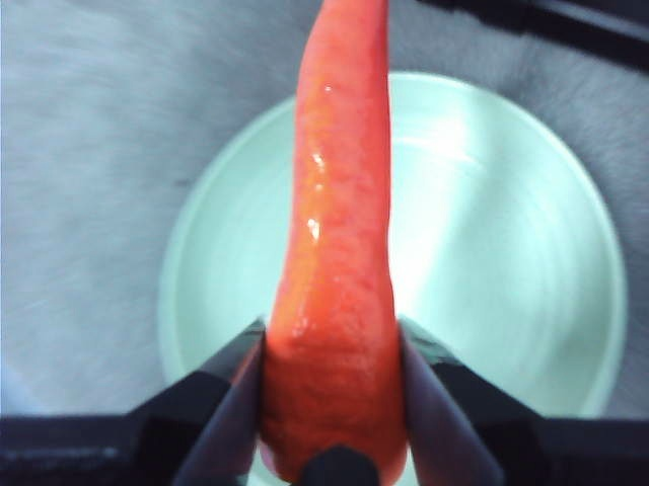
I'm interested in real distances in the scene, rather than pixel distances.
The distance from the spot at <17, 431> to the spot at <507, 194> is 21.2 centimetres.
The image puts the spot at <275, 417> at a depth of 10.7 centimetres.
The spot at <507, 194> sits 22.2 centimetres from the camera.
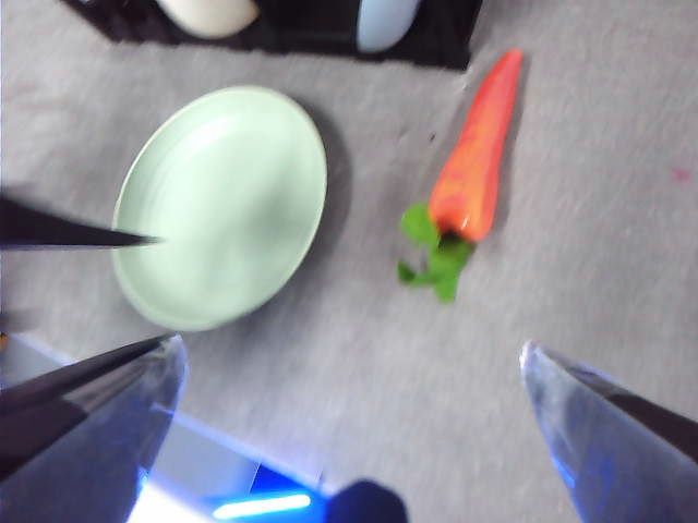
The distance from the spot at <388, 250> to the spot at <513, 294> is 9.2 centimetres.
The image puts the spot at <551, 319> at a depth of 30.5 centimetres.
The spot at <388, 250> sits 35.8 centimetres from the camera.
